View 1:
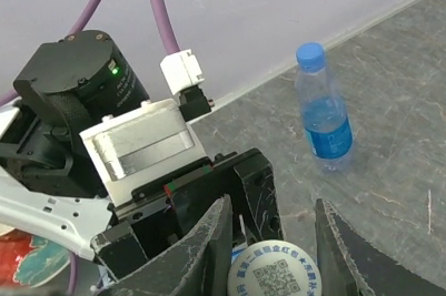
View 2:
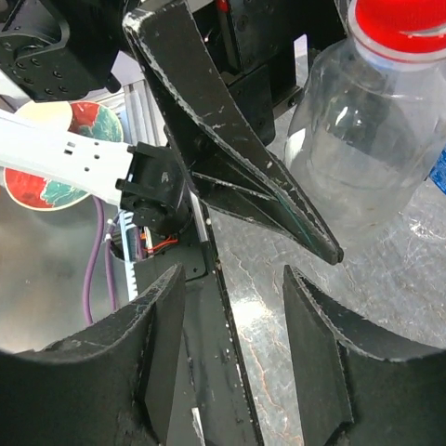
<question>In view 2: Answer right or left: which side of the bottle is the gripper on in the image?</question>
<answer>Left.</answer>
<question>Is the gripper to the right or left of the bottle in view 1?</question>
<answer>Left.</answer>
